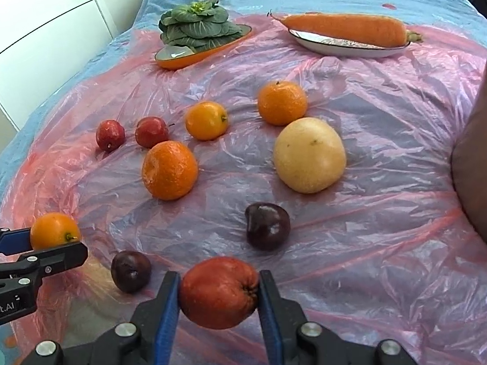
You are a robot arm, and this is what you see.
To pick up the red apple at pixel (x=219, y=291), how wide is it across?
About 32 mm.

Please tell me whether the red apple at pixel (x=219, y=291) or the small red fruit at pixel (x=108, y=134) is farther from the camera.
the small red fruit

